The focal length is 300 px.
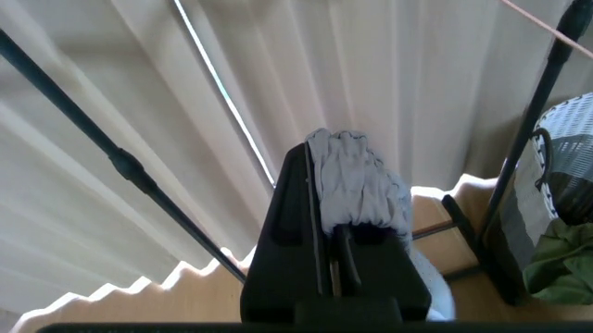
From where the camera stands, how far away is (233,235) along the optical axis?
3.542ft

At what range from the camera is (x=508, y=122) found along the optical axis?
0.918 meters

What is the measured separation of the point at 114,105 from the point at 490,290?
1.148 metres

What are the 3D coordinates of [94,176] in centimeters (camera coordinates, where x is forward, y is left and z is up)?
(75.0, 49.2, -2.7)

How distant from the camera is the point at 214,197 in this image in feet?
3.069

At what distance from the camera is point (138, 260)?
3.647ft

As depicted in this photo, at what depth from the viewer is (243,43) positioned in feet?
1.996

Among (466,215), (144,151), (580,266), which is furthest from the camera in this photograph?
(466,215)

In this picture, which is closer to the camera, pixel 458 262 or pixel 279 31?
pixel 279 31

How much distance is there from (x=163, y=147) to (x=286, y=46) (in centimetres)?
38.3

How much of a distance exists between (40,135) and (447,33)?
91.8 centimetres

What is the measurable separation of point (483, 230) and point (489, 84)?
0.450 metres

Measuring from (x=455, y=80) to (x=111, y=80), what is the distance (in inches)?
31.38

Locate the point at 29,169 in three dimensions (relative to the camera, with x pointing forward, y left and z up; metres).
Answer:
(0.739, 0.643, -0.011)

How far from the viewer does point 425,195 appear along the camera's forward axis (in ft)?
3.853

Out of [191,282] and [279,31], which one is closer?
[279,31]

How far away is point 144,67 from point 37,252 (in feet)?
2.646

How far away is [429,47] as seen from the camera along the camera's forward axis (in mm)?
700

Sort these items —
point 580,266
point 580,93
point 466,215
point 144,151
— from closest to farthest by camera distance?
point 580,266, point 144,151, point 580,93, point 466,215

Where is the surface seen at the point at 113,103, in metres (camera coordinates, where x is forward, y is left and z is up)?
(0.618, 0.365, 0.127)

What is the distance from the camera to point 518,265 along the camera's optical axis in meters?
0.826

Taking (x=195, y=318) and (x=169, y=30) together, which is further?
(x=195, y=318)

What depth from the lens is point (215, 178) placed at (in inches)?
35.59
